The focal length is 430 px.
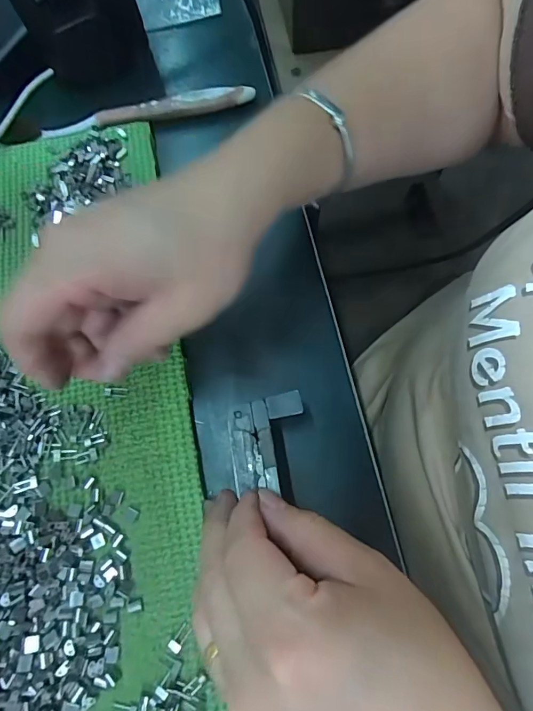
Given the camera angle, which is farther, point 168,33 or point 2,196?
point 168,33

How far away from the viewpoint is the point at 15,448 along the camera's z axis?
0.774 feet

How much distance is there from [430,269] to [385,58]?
0.746 ft

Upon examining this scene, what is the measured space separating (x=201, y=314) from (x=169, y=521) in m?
0.115

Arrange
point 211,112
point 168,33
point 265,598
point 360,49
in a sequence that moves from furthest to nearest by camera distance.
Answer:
point 168,33 > point 211,112 > point 360,49 > point 265,598

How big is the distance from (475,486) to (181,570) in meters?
0.145

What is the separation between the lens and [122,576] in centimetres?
21.6

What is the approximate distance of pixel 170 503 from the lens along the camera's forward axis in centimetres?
22.7

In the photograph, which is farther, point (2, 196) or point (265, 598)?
point (2, 196)

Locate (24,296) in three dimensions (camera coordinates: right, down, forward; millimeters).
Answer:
(-86, -21, 154)

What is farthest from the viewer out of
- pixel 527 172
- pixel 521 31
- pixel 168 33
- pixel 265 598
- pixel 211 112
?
pixel 168 33

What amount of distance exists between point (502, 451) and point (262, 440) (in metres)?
0.105

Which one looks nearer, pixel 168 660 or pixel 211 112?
pixel 168 660

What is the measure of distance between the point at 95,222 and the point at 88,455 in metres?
0.135

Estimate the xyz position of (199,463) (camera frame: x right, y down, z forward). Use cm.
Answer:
(-3.6, 5.8, 23.4)

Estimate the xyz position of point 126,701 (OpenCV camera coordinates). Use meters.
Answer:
(-0.064, 0.159, 0.204)

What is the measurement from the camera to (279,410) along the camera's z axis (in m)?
0.217

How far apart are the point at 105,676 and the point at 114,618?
0.023 meters

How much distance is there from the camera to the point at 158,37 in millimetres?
344

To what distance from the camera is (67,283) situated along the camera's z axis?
154mm

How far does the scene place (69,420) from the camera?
0.241 metres

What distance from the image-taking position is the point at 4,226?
282 millimetres

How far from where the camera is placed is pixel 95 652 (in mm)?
207
